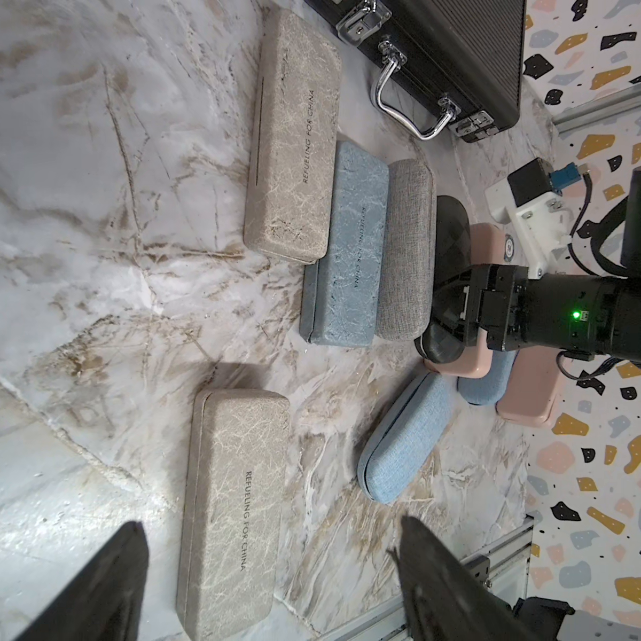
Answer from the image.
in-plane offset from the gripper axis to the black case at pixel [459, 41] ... Right 18 centimetres / up 16 centimetres
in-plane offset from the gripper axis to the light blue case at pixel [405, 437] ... Right 13 centimetres / down 16 centimetres
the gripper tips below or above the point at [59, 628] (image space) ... Above
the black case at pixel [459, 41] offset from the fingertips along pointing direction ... 36 centimetres
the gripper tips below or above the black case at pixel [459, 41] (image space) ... Below
